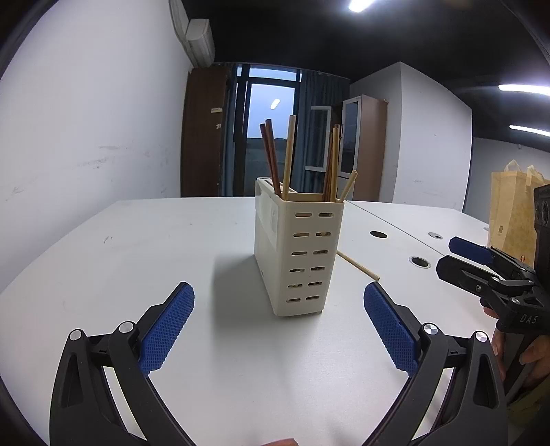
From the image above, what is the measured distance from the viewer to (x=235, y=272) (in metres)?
0.388

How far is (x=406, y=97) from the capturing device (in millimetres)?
1847

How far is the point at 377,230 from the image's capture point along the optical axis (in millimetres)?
661

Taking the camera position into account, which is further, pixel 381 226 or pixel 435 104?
pixel 435 104

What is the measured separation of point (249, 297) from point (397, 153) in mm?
2494

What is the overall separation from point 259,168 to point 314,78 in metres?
1.849

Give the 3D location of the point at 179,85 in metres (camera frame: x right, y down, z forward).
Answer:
(-0.989, -1.400, 1.578)

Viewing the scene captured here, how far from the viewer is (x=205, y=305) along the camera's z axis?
0.295 m

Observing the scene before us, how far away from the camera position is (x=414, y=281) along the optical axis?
369mm

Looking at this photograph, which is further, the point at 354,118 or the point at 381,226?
the point at 354,118

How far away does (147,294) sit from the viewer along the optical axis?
29.6 centimetres

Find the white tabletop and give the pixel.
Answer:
[144, 247]

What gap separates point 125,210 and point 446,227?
1425mm

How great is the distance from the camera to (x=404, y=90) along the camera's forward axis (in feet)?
5.945

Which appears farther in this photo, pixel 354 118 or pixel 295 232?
pixel 354 118

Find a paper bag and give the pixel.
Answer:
[512, 209]

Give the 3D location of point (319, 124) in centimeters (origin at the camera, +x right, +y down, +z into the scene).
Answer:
(66.2, -167.3, 310.3)

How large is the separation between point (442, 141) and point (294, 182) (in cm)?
242.4

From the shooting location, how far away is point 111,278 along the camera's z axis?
0.313 meters

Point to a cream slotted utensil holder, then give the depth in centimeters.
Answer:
[298,254], 23.9 centimeters
